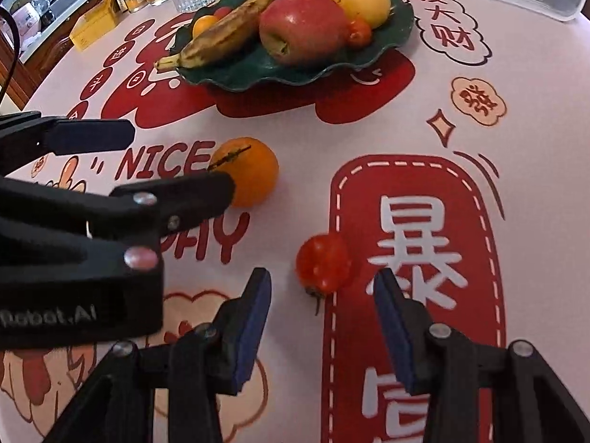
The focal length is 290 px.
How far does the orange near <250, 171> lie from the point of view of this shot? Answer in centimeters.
It's 14 cm away.

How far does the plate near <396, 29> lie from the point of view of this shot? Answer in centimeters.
It's 21 cm away.

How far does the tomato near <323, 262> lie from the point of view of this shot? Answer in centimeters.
It's 13 cm away.

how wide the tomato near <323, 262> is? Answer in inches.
I'd say 1 in.

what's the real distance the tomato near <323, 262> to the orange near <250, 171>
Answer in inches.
Approximately 2 in.

